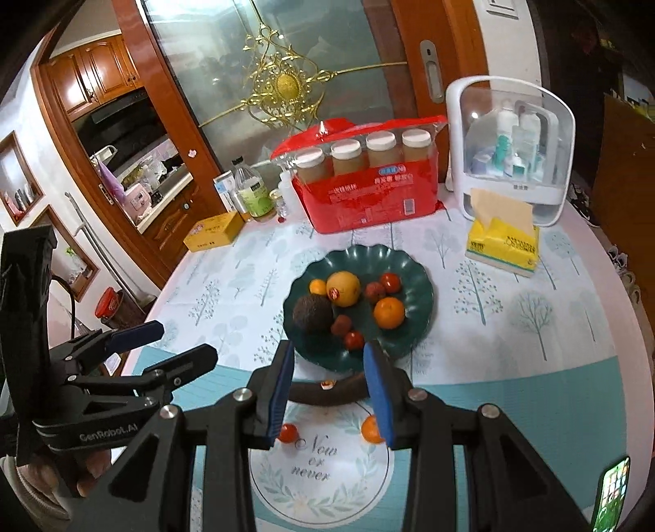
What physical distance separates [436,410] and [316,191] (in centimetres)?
43.7

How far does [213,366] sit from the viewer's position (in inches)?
5.77

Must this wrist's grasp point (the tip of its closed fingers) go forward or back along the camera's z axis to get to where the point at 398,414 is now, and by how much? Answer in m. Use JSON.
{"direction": "back", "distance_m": 0.058}

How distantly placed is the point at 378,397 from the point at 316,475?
0.26 m

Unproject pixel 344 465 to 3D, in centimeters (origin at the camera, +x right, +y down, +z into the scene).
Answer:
(2.0, 22.9, 24.9)

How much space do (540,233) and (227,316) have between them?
67.6 cm

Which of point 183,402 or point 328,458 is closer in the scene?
point 328,458

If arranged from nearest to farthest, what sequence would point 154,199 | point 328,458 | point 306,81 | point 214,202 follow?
point 328,458
point 306,81
point 214,202
point 154,199

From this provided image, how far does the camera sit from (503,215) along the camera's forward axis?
0.34 metres

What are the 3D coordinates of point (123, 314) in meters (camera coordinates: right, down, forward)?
(-1.192, 0.191, 1.080)

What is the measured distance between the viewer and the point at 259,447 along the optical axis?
0.217ft

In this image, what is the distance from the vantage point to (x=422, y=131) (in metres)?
0.37

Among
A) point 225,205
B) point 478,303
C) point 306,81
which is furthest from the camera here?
point 225,205

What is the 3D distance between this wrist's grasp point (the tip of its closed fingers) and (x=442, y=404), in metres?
0.07

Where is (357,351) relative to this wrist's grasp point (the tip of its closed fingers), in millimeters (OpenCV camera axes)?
(41, 63, 214)

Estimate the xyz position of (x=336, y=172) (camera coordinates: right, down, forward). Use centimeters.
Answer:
(1.5, -19.8, 42.6)

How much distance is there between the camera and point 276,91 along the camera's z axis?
0.48m

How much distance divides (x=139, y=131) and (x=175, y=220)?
105.9 cm

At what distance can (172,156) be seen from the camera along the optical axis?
1786 mm

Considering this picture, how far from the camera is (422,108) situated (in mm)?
456

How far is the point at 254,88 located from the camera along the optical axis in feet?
1.58

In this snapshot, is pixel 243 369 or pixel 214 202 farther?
pixel 214 202

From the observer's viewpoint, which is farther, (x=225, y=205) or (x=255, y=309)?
(x=225, y=205)

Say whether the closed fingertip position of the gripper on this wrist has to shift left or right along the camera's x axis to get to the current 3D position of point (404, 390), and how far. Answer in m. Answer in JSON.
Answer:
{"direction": "right", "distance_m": 0.027}

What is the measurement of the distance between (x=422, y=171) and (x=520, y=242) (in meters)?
0.22

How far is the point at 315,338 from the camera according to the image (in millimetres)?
378

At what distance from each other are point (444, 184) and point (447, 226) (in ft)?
0.58
